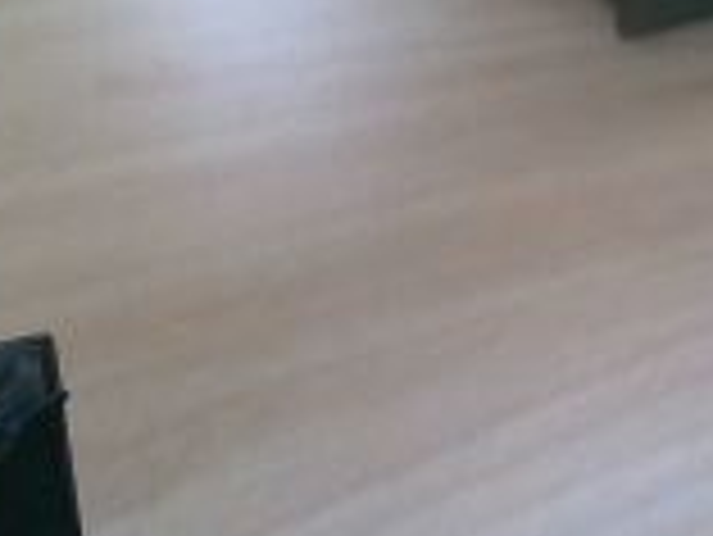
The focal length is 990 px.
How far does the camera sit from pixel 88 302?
18.3cm

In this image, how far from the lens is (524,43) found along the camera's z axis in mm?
233

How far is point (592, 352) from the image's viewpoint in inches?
7.03

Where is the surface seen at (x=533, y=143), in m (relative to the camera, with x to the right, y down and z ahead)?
(0.038, -0.027, 0.212)

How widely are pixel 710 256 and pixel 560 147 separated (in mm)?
40

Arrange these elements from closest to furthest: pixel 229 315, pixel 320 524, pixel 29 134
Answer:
pixel 320 524 < pixel 229 315 < pixel 29 134

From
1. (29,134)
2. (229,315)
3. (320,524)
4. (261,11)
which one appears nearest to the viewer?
(320,524)

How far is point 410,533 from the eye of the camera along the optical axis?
156 mm

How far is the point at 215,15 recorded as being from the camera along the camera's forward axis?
9.23 inches

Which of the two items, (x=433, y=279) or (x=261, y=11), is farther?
(x=261, y=11)

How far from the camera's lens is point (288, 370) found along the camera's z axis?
17.4 centimetres

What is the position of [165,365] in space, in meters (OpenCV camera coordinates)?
(-0.033, 0.017, 0.175)

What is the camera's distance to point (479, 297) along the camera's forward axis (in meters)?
0.186

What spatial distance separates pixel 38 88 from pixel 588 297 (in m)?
0.123

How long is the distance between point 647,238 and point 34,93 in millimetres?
131

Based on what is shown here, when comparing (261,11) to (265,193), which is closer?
(265,193)

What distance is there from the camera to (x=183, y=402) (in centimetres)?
17.0

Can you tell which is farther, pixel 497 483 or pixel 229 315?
pixel 229 315

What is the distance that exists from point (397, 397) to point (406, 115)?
71 millimetres

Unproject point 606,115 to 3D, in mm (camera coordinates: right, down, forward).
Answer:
(56, -34, 218)

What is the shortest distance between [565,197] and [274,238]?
0.197 feet

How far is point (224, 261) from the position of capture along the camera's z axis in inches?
7.46

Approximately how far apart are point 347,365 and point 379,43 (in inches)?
3.47
